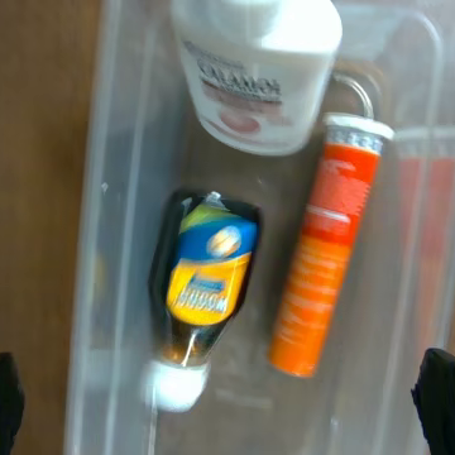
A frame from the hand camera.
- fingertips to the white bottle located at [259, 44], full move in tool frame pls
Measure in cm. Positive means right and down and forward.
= [+1.3, -6.7, +8.3]
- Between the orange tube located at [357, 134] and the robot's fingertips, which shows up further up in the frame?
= the orange tube located at [357, 134]
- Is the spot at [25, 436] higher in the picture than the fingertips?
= no
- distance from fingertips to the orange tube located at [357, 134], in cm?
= 14.8
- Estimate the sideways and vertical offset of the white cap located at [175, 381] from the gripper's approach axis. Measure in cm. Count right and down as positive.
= [-2.7, +11.1]
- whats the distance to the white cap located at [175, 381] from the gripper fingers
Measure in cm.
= 15.4
